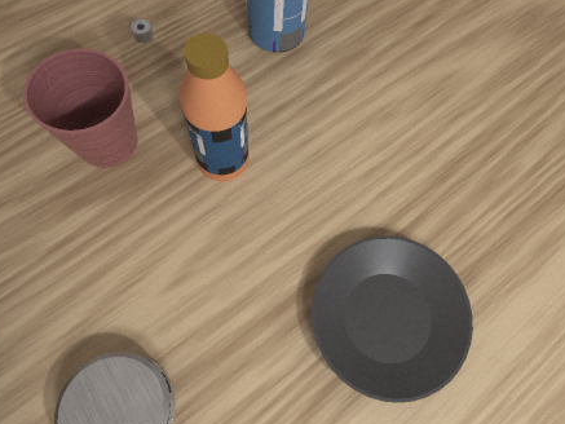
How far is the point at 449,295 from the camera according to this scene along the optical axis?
44.7 cm

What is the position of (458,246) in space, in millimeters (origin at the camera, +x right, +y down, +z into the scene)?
(174, 34, 480)

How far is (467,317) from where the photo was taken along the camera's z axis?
43.4 cm

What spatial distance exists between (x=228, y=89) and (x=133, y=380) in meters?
0.235

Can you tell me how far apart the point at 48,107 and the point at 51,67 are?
0.116 ft

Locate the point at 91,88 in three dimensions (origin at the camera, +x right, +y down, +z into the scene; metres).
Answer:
(-0.178, -0.116, 0.472)

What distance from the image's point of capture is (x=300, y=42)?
1.800ft

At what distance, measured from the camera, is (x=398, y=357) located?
43.7 centimetres

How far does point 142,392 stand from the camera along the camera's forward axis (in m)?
0.391

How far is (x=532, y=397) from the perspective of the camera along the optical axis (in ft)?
1.419

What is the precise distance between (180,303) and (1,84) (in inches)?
11.62

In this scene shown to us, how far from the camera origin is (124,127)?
44.3 centimetres

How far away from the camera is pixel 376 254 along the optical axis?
459 millimetres

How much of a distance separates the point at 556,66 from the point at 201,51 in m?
0.442

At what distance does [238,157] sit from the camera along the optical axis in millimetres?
459

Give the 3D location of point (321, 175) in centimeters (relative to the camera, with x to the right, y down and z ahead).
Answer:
(4.0, -3.8, 50.0)
